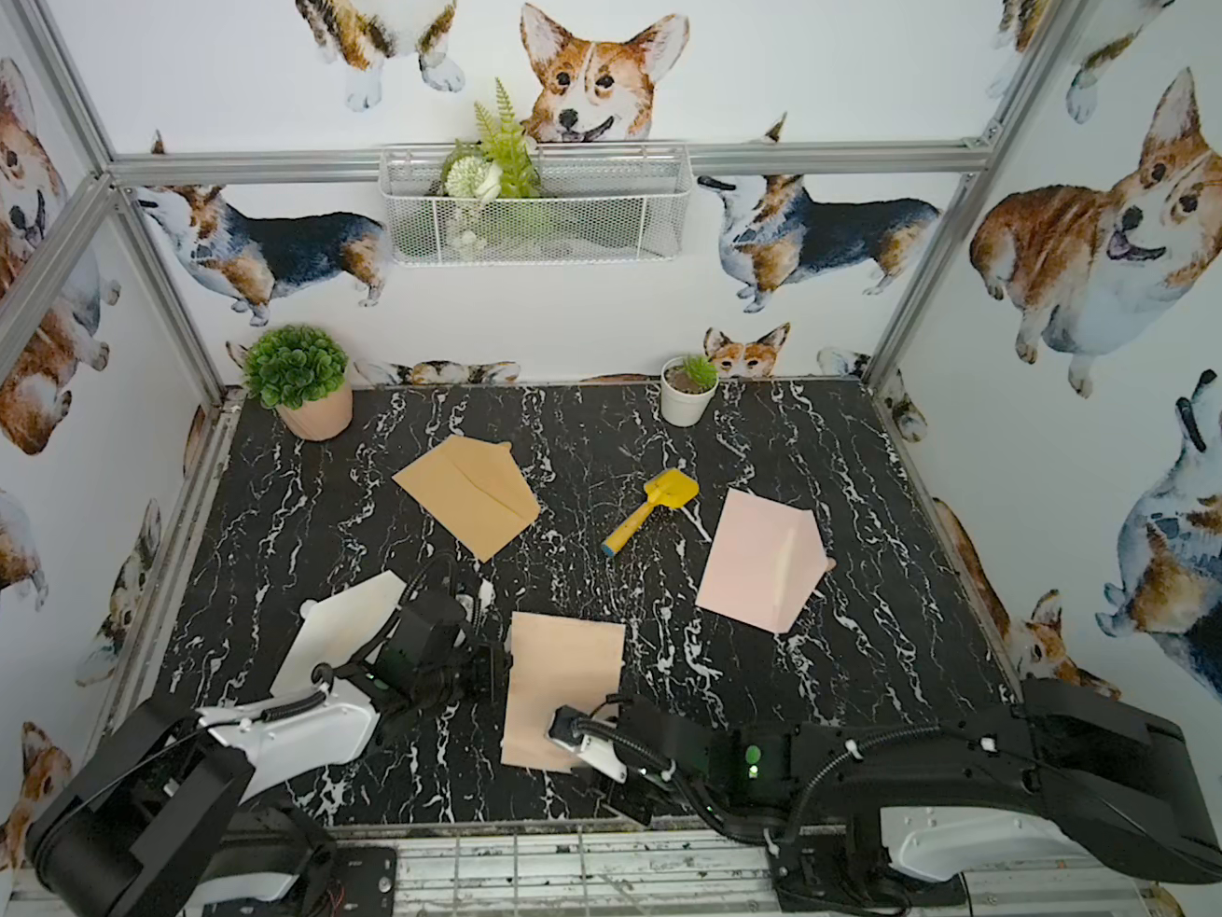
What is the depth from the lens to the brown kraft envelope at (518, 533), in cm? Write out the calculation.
Opposite edges: (495, 559), (542, 507)
True span ≈ 10.7 cm
Span in pixels = √((542 − 495)² + (559 − 507)²) = 70 px
Focal length ≈ 700 px
Distance = focal length × true span ÷ span in pixels = 700 × 10.7 ÷ 70 = 107.0 cm
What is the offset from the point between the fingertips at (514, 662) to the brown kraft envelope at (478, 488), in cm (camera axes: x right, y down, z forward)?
-5.8, -20.9, 20.8
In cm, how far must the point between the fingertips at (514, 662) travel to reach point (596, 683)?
10.9
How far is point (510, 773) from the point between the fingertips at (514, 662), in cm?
12.7
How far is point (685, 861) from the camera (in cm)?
77.2
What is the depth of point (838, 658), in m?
0.920
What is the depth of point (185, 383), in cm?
120.7
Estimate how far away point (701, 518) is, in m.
1.066
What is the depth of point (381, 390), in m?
1.255
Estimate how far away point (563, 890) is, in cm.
75.5
